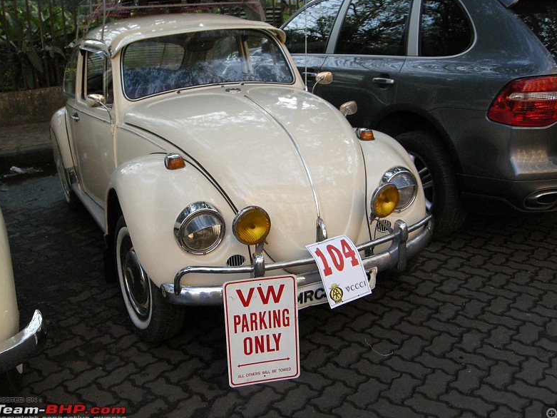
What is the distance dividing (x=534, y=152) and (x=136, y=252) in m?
2.69

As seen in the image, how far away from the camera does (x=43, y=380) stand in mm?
3055

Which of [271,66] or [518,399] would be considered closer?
[518,399]

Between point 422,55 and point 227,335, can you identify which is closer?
point 227,335

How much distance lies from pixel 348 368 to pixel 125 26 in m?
2.99

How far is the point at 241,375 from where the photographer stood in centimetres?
276

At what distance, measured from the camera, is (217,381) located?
3.02 m

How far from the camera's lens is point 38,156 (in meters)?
7.59

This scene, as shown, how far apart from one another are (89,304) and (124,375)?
0.89 metres

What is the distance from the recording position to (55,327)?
3.56 metres

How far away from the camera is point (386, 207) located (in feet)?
10.3

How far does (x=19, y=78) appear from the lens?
8807 mm

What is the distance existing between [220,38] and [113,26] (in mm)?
925

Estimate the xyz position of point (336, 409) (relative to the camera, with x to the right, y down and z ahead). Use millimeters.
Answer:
(286, 980, 2779)

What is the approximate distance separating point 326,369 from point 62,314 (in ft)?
5.89

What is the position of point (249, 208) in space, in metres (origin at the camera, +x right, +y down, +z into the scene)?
(-0.14, 0.00, 2.78)

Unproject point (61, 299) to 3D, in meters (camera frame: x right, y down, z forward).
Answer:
(-1.49, 0.62, 3.89)

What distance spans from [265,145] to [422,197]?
101 centimetres

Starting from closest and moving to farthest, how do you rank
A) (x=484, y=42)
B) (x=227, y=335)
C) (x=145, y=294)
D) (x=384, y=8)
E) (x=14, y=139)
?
1. (x=227, y=335)
2. (x=145, y=294)
3. (x=484, y=42)
4. (x=384, y=8)
5. (x=14, y=139)

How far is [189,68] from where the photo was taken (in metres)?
4.09

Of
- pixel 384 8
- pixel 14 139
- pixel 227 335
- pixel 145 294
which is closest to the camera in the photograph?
pixel 227 335

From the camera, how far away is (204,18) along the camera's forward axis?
14.3ft
